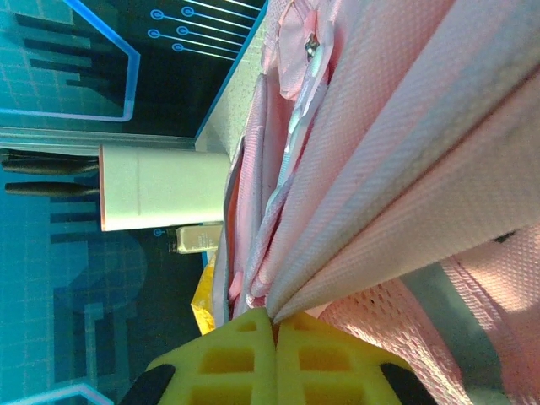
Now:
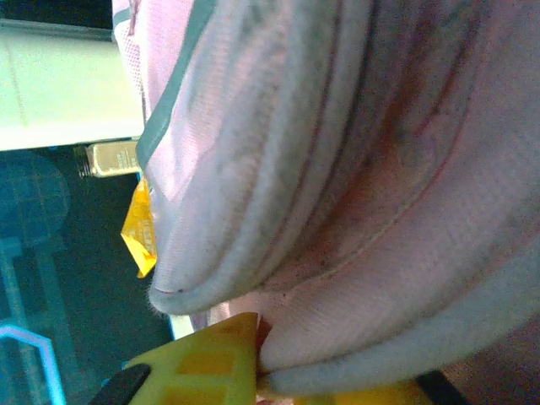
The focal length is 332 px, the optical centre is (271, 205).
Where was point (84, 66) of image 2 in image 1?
[185, 169]
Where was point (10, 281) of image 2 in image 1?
[90, 341]
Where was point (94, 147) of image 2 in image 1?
[182, 229]
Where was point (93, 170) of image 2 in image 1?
[179, 248]
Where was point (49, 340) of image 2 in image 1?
[112, 402]
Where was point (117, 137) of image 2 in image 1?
[200, 223]
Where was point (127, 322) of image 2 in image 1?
hidden
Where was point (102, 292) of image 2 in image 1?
hidden
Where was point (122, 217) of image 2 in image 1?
[186, 290]
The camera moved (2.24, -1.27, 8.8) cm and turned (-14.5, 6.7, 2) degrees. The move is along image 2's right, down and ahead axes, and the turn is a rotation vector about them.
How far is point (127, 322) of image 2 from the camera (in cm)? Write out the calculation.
Same point in image 1: hidden, so can't triangulate
Depth by eye ≈ 65.8 cm
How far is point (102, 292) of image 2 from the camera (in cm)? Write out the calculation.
Same point in image 1: hidden, so can't triangulate
Depth by eye ≈ 63.8 cm
